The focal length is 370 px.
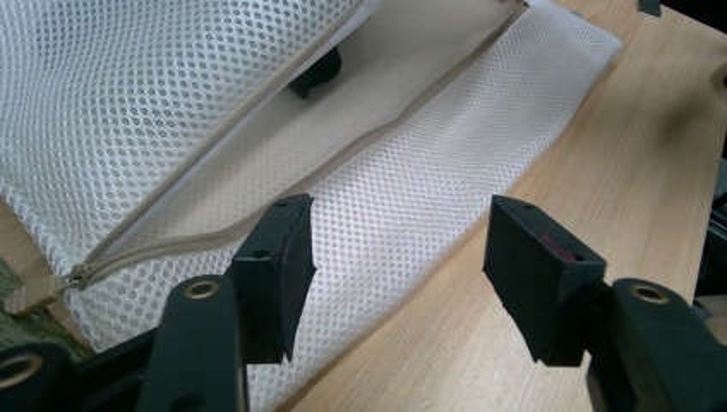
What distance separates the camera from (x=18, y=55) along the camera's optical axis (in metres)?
0.184

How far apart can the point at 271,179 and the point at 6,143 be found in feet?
0.389

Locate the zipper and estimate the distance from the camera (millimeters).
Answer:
[331, 165], 212 millimeters

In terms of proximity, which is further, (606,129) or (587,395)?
(606,129)

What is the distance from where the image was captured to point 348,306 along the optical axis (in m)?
0.171

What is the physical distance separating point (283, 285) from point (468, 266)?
14.1 centimetres

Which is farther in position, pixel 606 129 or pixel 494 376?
pixel 606 129

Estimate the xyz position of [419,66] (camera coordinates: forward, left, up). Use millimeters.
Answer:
(266, -40, 100)

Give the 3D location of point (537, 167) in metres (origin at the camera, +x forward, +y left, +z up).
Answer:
(0.240, -0.112, 0.025)

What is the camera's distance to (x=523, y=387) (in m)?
0.169

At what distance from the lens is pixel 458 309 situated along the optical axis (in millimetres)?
184

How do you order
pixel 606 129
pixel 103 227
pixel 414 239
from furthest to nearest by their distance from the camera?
pixel 606 129
pixel 414 239
pixel 103 227

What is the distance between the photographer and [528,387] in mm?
170

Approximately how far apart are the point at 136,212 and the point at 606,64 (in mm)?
355

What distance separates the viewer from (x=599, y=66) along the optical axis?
0.298 metres

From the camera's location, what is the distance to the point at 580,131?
26.6 cm

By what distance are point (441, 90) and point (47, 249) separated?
9.24 inches

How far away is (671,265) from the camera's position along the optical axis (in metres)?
0.218
